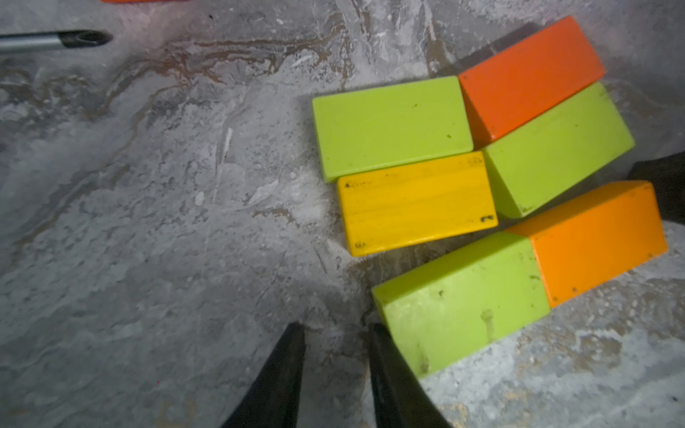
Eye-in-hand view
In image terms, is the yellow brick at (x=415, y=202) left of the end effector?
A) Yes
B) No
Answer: B)
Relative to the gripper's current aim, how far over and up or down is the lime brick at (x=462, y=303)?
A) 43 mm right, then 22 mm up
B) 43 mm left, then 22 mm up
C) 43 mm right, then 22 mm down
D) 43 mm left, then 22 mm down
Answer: A)
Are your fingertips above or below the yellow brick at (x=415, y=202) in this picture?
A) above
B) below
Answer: B)
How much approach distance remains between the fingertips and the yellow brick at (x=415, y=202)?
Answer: 17 mm
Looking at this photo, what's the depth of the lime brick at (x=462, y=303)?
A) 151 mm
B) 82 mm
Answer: B)
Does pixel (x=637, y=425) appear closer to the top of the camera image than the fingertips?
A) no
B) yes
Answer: A)
